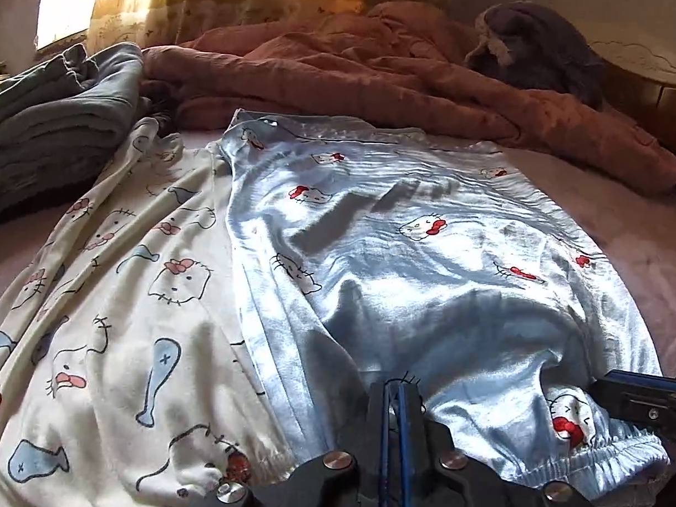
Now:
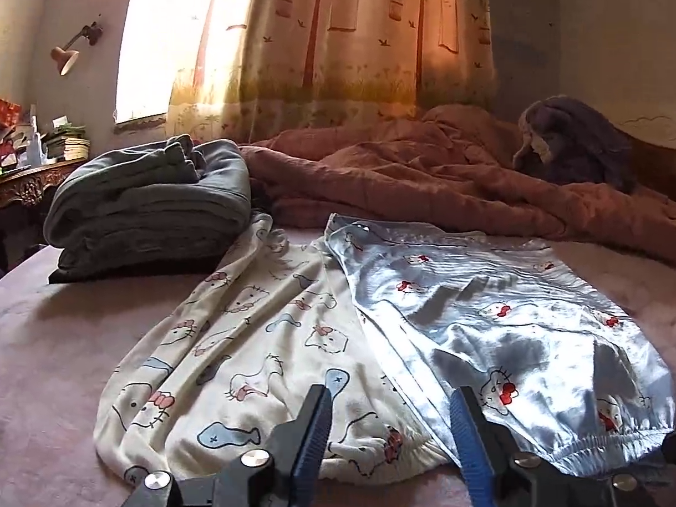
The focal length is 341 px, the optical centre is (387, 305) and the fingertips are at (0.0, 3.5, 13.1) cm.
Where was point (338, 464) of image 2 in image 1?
out of view
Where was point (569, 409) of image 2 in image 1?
[511, 425]
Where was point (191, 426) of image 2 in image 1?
[11, 440]
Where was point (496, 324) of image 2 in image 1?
[423, 247]
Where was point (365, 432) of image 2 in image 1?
[196, 455]
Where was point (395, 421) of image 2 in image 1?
[240, 433]
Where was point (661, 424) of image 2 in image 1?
[641, 430]
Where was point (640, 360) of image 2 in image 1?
[619, 319]
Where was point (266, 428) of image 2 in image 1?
[69, 448]
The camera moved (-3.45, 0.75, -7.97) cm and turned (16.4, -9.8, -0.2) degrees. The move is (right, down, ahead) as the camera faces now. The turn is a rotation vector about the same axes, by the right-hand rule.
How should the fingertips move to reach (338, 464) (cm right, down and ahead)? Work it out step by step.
Same point in image 1: out of view, so can't triangulate
Estimated depth: about 13.7 cm
Right of the camera: about -2.1 cm
Down from the camera: about 6.9 cm
From the fingertips = (right, down, depth) - fingertips = (-2.1, 6.9, 13.7) - (0.0, 3.5, 13.1) = (-2.1, 3.4, 0.6) cm
Would the fingertips close on that exact spot? no
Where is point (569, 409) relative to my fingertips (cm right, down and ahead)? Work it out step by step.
Same point in image 1: (511, 425)
Lens distortion: large, but it mostly cancels out here
Without the rotation = (511, 425) rotated by (-16.4, 9.8, 0.2) degrees = (611, 571)
Parallax in y = 571 - 409 = 162 px
Pixels from centre = 571 - 305 = 266 px
Depth = (focal length * move down - pixels from centre * move ahead) / parallax = (341 * 0.75 - 266 * (-7.97)) / 162 = (255.75 - (-2120.02)) / 162 = 2375.77 / 162 = 14.7 cm
Right of the camera: about 9.1 cm
Down from the camera: about 5.2 cm
From the fingertips = (right, down, depth) - fingertips = (9.1, 5.2, 14.7) - (0.0, 3.5, 13.1) = (9.1, 1.7, 1.6) cm
Would the fingertips close on that exact spot? no
